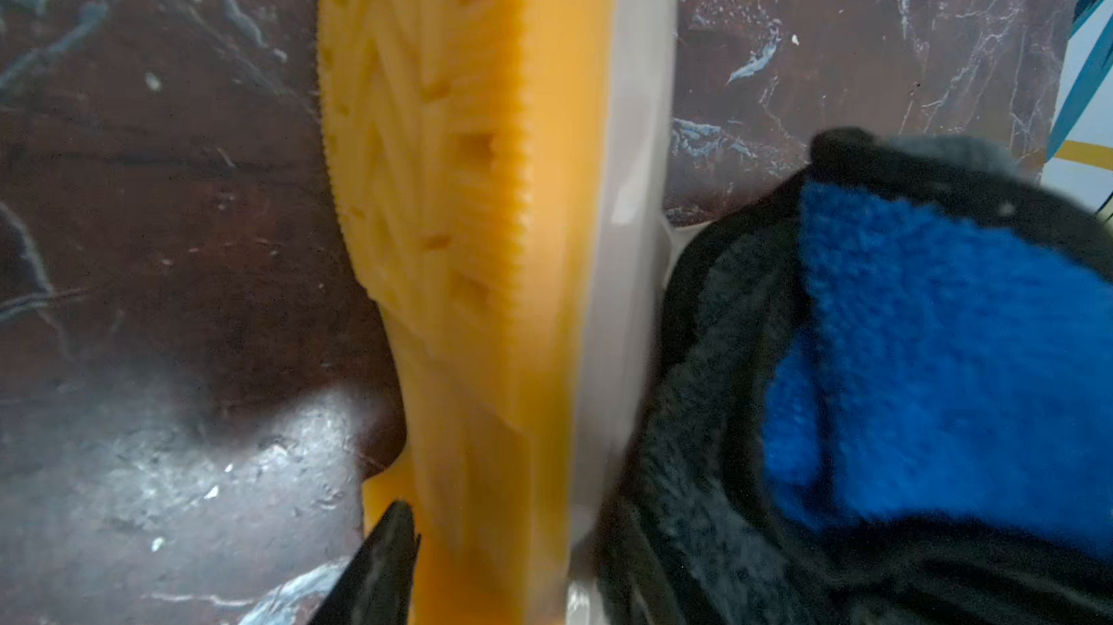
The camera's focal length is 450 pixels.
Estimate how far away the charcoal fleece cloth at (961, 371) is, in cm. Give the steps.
Real span ≈ 3.9 cm
Edges: (936, 517), (987, 227)
Apparent span = √((987 - 936)² + (517 - 227)²) = 294 px
Depth = focal length × real span / apparent span = 450 × 3.9 / 294 = 6.0 cm
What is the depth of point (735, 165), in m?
0.194
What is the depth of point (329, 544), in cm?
13.3
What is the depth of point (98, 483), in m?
0.104
